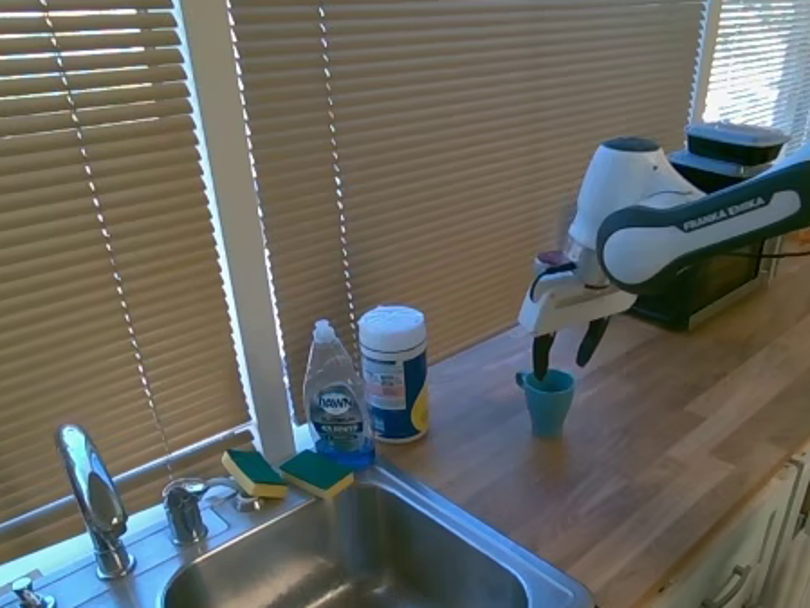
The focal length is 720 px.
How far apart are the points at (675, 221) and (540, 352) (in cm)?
31.7
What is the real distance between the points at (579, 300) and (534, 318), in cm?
7.7
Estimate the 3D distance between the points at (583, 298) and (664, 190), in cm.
18.6
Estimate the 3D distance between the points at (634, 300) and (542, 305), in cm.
18.6
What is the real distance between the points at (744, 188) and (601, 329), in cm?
37.2
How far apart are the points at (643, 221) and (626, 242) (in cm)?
2.8
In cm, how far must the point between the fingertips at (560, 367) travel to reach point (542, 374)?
5.1
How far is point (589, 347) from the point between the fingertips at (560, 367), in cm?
5.2
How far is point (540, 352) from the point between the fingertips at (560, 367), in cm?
7.1
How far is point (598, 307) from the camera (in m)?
1.013
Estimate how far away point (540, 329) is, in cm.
96.8
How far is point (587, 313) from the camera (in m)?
1.006
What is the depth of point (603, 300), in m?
1.010
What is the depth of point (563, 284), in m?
0.941
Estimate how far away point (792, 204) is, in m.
0.698
